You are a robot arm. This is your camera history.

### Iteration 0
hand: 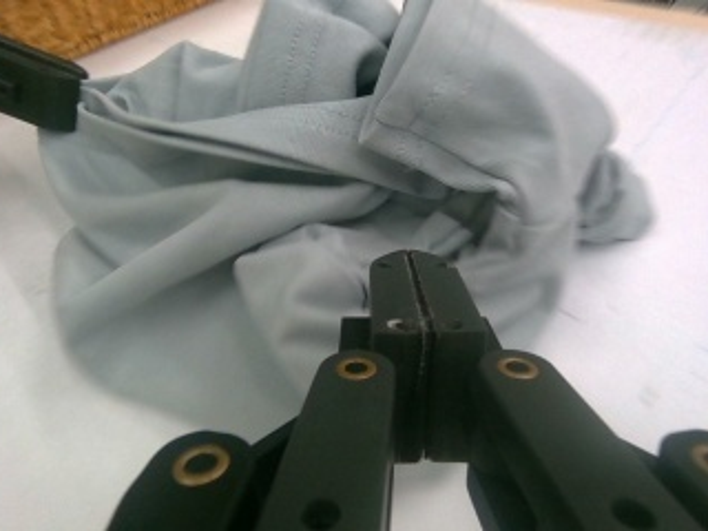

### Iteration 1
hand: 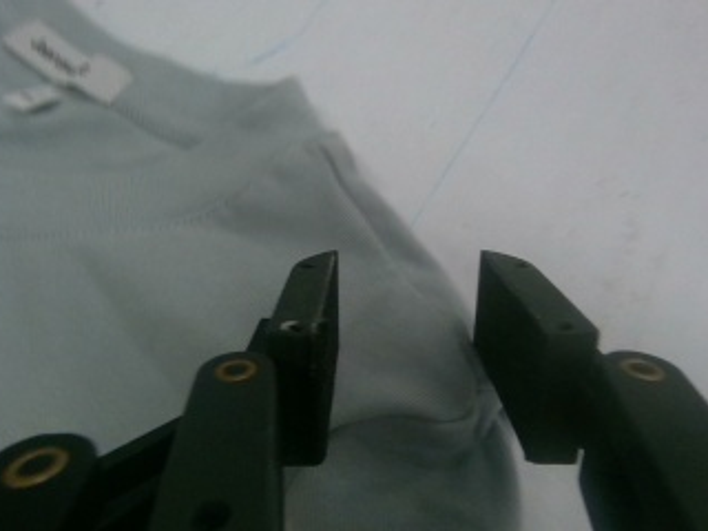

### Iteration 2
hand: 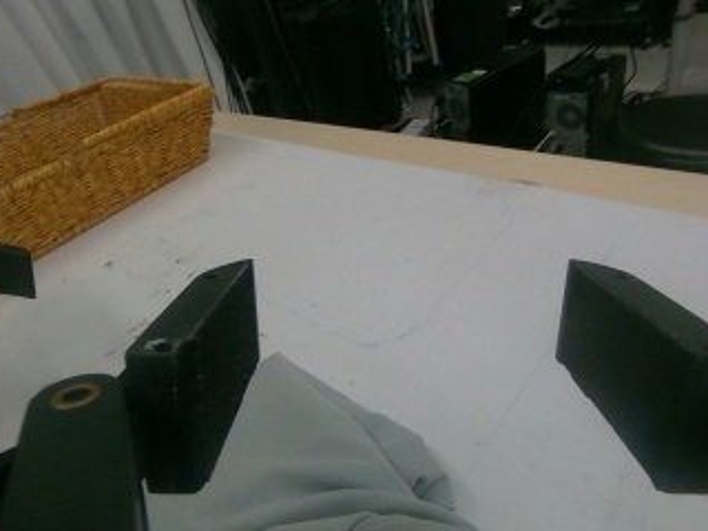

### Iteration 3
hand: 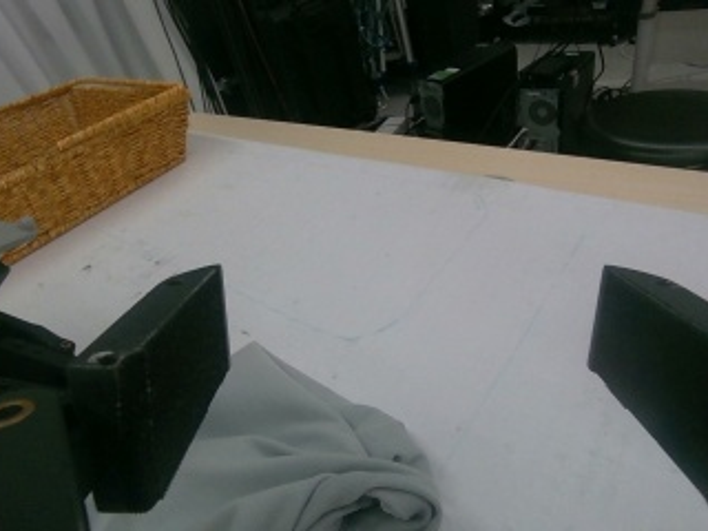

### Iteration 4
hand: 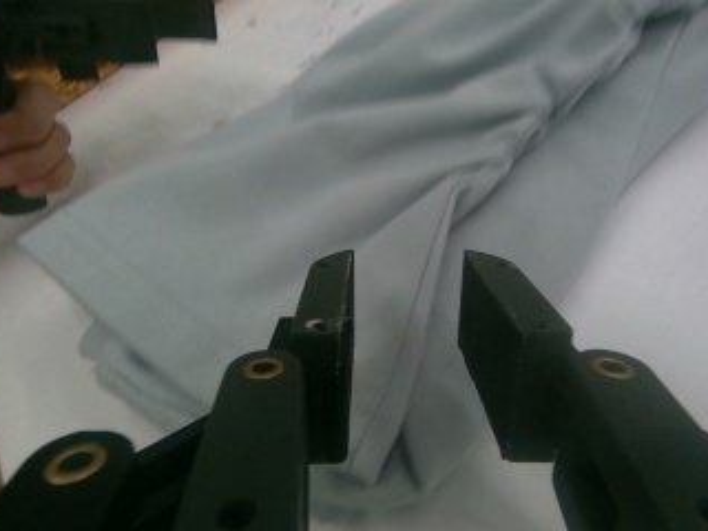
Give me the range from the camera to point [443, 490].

Approximately 11.9cm

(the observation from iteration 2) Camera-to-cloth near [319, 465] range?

Approximately 19.7cm

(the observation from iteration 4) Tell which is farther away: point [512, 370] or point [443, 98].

Point [443, 98]

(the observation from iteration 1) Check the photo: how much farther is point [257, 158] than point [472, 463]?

Approximately 4.6cm

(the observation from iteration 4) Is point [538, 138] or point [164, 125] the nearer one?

Point [538, 138]

